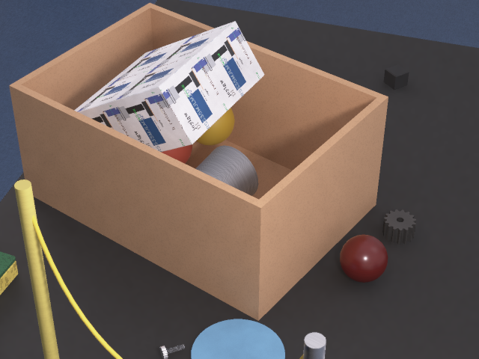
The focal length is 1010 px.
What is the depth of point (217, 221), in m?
1.109
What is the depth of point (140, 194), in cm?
117.4
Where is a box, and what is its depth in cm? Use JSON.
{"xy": [177, 89], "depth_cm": 114.6}
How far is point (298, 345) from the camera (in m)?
1.128
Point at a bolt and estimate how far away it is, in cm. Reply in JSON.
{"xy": [170, 350], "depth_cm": 110.9}
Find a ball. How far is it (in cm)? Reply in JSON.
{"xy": [364, 258], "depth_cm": 116.9}
